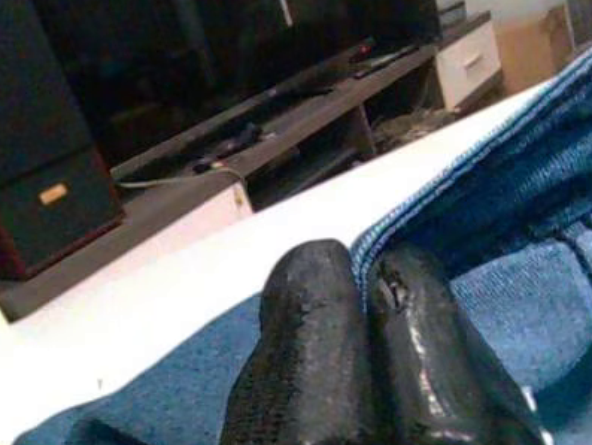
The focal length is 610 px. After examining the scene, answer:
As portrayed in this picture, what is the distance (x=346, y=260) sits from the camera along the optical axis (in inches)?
3.37

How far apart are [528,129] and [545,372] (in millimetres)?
43

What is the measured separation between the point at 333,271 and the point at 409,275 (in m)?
0.01

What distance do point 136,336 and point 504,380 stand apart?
1.316ft

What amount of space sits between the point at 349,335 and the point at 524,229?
0.06 m

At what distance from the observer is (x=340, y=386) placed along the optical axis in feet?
0.20

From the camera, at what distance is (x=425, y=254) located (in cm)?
8.7

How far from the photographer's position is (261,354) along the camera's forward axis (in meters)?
0.07

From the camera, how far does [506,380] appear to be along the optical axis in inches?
2.69

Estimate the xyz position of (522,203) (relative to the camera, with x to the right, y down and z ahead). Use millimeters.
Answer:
(40, -3, 108)

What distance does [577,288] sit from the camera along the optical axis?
112 mm

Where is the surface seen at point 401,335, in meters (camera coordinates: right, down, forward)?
(0.012, 0.013, 0.071)

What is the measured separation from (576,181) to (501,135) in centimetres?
2.3

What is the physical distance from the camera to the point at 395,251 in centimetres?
8.8

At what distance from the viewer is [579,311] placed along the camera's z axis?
0.366 feet

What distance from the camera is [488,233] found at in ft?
0.34

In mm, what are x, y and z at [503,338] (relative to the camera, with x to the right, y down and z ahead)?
(36, 20, 106)
